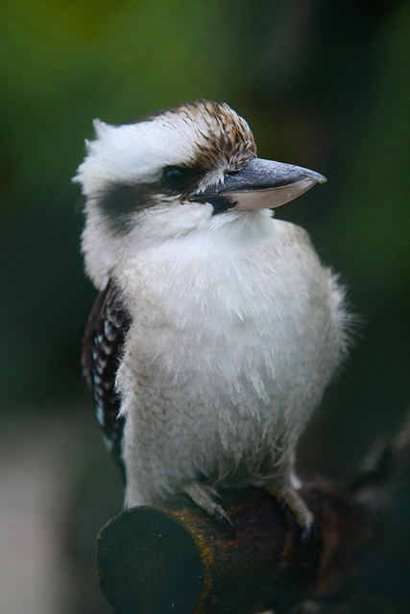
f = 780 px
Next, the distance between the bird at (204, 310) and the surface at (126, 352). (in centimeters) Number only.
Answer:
5.7
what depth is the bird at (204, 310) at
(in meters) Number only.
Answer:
0.408
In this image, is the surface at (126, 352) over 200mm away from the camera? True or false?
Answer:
True
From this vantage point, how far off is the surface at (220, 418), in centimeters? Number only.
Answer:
42.2
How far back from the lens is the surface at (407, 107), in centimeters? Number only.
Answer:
52.0
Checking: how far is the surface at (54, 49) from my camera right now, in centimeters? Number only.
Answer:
49.4
